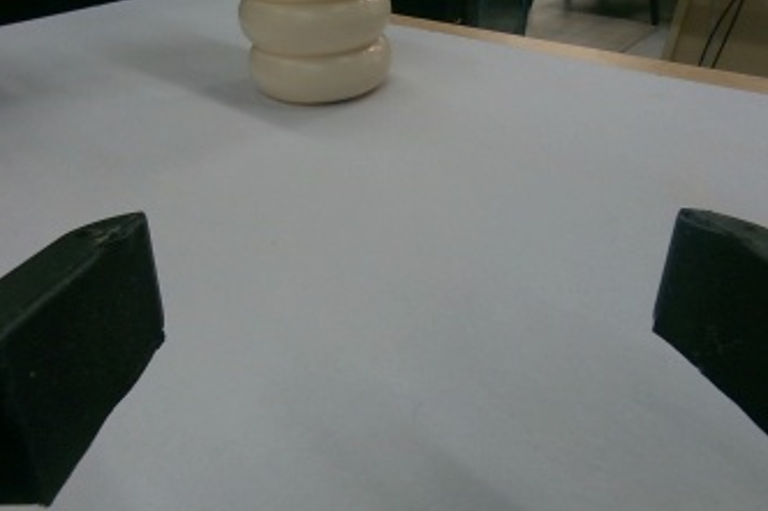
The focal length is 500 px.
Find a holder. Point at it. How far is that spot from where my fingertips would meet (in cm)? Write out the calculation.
Where the fingertips would meet: at (411, 266), depth ≈ 11.2 cm
Holder: at (318, 33), depth ≈ 31.2 cm
Ahead = object depth - fingertip depth = 31.2 - 11.2 = 20.0 cm
Right of the fingertips ≈ -4.2 cm
Down from the fingertips ≈ -13.3 cm
Total distance = sqrt(ahead^2 + right^2 + down^2) = sqrt(20.0^2 + (-4.2)^2 + (-13.3)^2) = 24.4 cm
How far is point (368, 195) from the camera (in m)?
0.252
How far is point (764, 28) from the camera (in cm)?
119.3
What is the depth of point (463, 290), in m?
0.194
